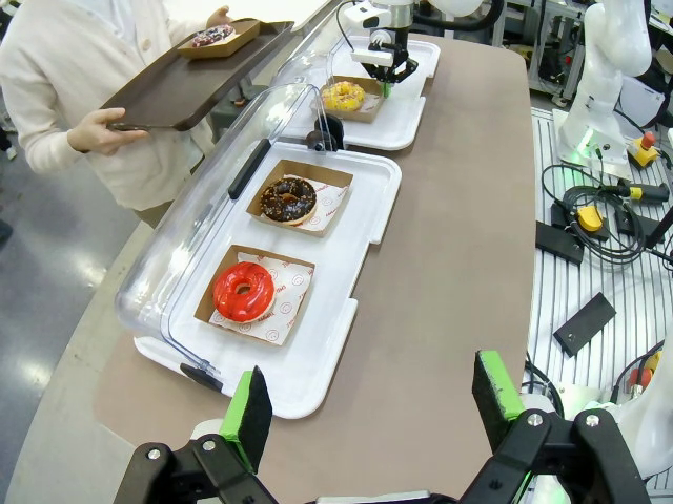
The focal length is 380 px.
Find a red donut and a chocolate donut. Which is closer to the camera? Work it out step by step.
Red donut: pixel (244, 289), depth ≈ 53.4 cm
Chocolate donut: pixel (288, 200), depth ≈ 61.4 cm
Comparison: 53.4 < 61.4
Answer: red donut
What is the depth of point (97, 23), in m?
0.490
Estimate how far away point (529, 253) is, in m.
0.560
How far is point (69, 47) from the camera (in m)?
0.481
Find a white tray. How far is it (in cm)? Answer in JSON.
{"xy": [298, 368], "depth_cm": 48.6}
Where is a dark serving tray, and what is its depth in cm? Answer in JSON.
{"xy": [174, 93], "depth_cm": 53.4}
